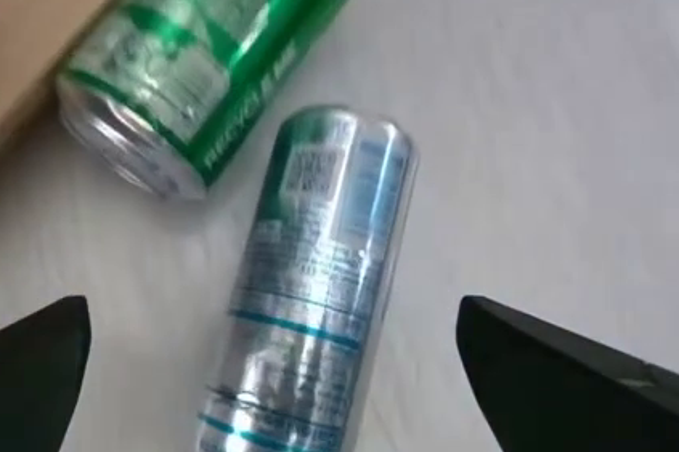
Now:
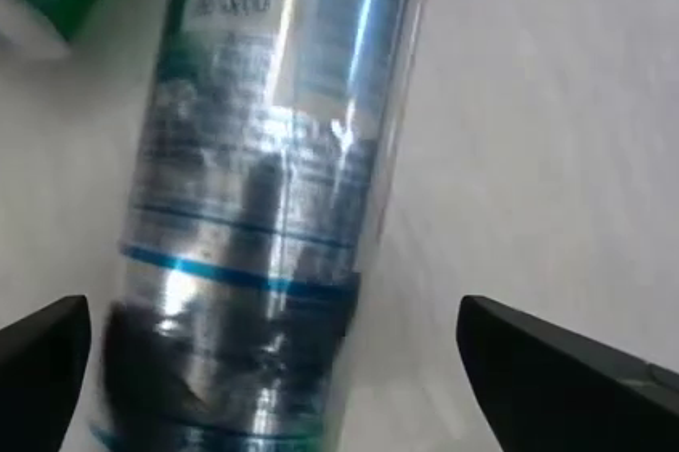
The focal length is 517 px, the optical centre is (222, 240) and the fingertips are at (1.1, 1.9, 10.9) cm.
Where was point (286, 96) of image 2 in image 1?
[335, 235]
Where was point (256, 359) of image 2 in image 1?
[311, 382]
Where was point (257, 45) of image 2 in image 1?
[321, 208]
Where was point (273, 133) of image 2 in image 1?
[328, 254]
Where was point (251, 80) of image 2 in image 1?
[317, 225]
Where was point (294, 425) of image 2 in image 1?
[331, 420]
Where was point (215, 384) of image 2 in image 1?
[287, 394]
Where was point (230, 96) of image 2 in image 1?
[305, 232]
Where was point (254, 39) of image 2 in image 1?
[320, 204]
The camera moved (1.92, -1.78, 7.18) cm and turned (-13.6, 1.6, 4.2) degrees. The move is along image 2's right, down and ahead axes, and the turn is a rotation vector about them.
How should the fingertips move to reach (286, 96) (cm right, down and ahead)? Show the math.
Same point in image 1: (335, 235)
Lens distortion: small
Corrected for the turn = (335, 235) rotated by (13.6, -1.6, -4.2) degrees = (318, 102)
Parallax in x = 318 - 286 = 32 px
Pixels from centre = 318 - 222 = 96 px
Depth = (focal length · move right - pixels from centre · move ahead) / parallax = (517 · 1.92 - 96 · 7.18) / 32 = (992.64 - 689.28) / 32 = 303.36 / 32 = 9.5 cm
Right of the camera = (x - centre x) · depth / focal length = (286 - 222) · 9.5 / 517 = 1.2 cm
Down from the camera = (y - centre y) · depth / focal length = (96 - 240) · 9.5 / 517 = -2.6 cm
From the fingertips = (right, down, depth) - fingertips = (1.2, -2.6, 9.5) - (1.1, 1.9, 10.9) = (0.1, -4.5, -1.4) cm
If I closed now, would that point be between the fingertips? no
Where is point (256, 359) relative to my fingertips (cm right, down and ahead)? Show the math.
Same point in image 1: (311, 382)
Lens distortion: small
Corrected for the turn = (311, 382) rotated by (13.6, -1.6, -4.2) degrees = (299, 250)
Parallax in y = 250 - 359 = -109 px
Pixels from centre = 250 - 240 = 10 px
Depth = (focal length · move down - pixels from centre · move ahead) / parallax = (517 · (-1.78) - 10 · 7.18) / (-109) = (-920.26 - 71.8) / (-109) = -992.06 / (-109) = 9.1 cm
Right of the camera = (x - centre x) · depth / focal length = (256 - 222) · 9.1 / 517 = 0.6 cm
Down from the camera = (y - centre y) · depth / focal length = (359 - 240) · 9.1 / 517 = 2.1 cm
From the fingertips = (right, down, depth) - fingertips = (0.6, 2.1, 9.1) - (1.1, 1.9, 10.9) = (-0.5, 0.2, -1.8) cm
If I closed now, would that point be between the fingertips? yes
